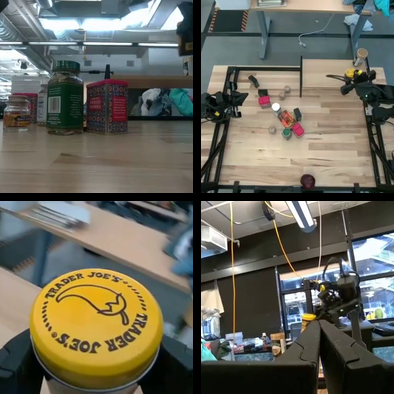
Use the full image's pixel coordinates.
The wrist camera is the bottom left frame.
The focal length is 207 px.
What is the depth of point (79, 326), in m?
0.072
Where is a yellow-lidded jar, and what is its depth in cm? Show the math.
Pixel: (96, 329)
Edges: (31, 339), (161, 339)
Size in pixels = 161 − 31 = 130 px
Physical size ≈ 4.5 cm
Depth = focal length × physical size ÷ size in pixels = 207 × 4.5 ÷ 130 = 7.2 cm
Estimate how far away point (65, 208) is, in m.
1.151
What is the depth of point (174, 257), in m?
1.102
